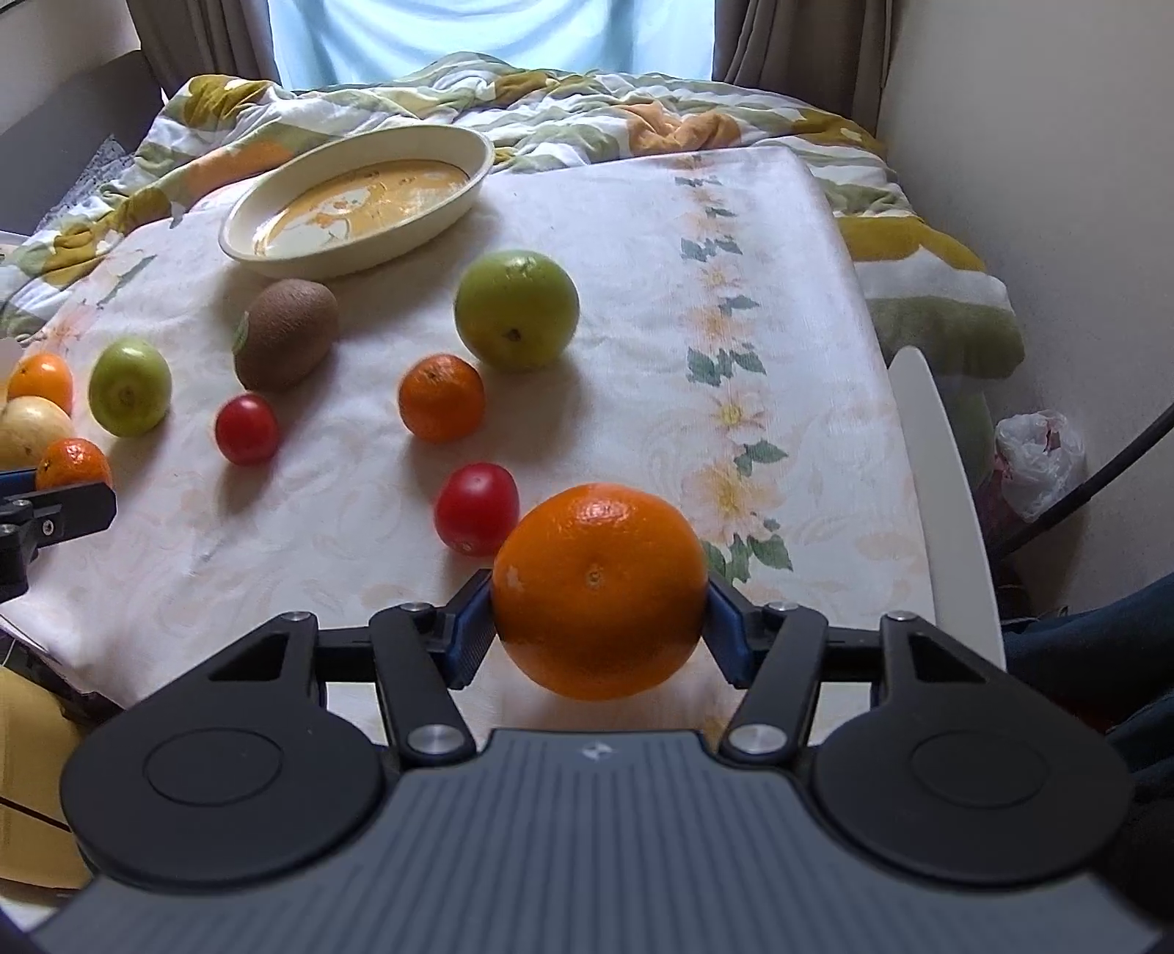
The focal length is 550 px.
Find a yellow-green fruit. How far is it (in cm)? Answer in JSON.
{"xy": [515, 306], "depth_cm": 20.9}
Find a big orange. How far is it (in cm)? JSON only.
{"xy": [601, 574], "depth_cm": 11.0}
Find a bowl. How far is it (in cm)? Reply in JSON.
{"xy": [458, 147], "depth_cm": 35.0}
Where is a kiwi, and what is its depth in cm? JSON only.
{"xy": [287, 329], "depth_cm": 21.4}
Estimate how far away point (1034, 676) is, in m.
0.255
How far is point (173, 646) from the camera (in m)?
0.157
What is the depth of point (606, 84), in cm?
95.4
